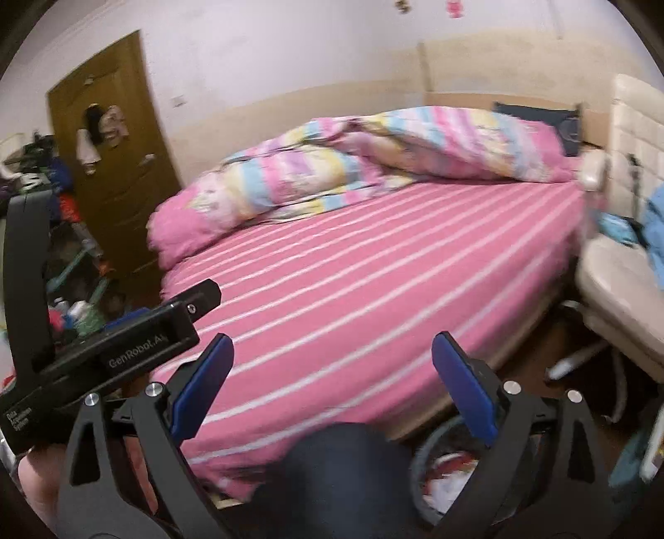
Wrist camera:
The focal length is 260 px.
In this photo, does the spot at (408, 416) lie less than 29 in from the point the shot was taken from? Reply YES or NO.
YES
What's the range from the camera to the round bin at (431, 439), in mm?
From where the picture was taken, the round bin at (431, 439) is about 371 mm away.
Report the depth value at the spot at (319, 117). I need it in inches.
From the viewpoint of this photo, the spot at (319, 117) is 70.8 in away.
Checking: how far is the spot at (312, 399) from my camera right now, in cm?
From the lens, the spot at (312, 399) is about 35.1 cm away.
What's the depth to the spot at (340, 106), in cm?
The range from the camera to the spot at (340, 106) is 181.8 cm.
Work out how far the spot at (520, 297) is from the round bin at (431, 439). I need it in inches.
The actual distance between the spot at (520, 297) and the round bin at (431, 439) is close to 13.8 in.
